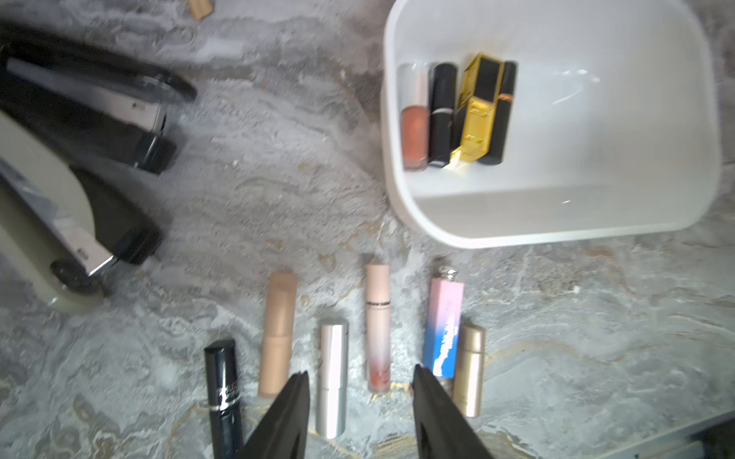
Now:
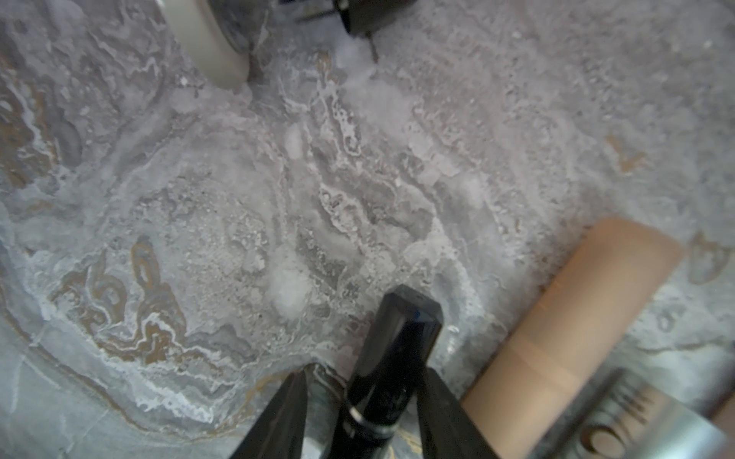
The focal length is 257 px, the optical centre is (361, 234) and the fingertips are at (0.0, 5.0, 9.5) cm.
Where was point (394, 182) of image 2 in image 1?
[192, 301]
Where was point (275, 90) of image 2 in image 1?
[120, 293]
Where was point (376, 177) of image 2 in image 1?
[183, 304]
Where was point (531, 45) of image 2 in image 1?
[219, 226]
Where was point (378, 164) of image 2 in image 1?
[181, 297]
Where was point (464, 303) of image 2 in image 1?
[249, 332]
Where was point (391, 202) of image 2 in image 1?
[195, 309]
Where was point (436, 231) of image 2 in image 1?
[220, 310]
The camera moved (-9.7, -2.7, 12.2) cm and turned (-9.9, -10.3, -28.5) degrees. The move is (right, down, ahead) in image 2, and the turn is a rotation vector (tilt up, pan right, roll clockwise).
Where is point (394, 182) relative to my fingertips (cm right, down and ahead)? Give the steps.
Same point in image 1: (192, 301)
Lens distortion: small
With the camera's turn undone = (192, 301) rotated by (9.9, 10.3, 28.5) degrees = (251, 184)
Shift in x = 251 - 394 = -143 px
Pixels from centre = 251 - 361 = -110 px
Depth = (focal length · move right - pixels from centre · move ahead) / shift = (257 · (-9.7) - (-110) · 12.2) / (-143) = (-2492.9 - (-1342)) / (-143) = -1150.9 / (-143) = 8.0 cm
Right of the camera = (x - centre x) · depth / focal length = (394 - 361) · 8.0 / 257 = 1.0 cm
Down from the camera = (y - centre y) · depth / focal length = (182 - 234) · 8.0 / 257 = -1.6 cm
Offset = (right, down, depth) - fingertips = (1.0, -1.6, 8.0) - (0.0, 5.0, 9.5) = (1.0, -6.6, -1.5) cm
Between the fingers? no
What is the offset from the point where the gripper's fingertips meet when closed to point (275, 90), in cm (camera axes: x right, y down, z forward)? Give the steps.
Same point in image 1: (120, 293)
Lens distortion: small, but non-square pixels can throw off triangulation
Depth by eye ≈ 8.2 cm
Right of the camera ≈ -2.8 cm
Down from the camera ≈ -4.4 cm
Offset = (right, down, depth) - fingertips = (-2.8, -4.4, 8.2) - (0.0, 5.0, 9.5) = (-2.8, -9.4, -1.3) cm
Between the fingers? no
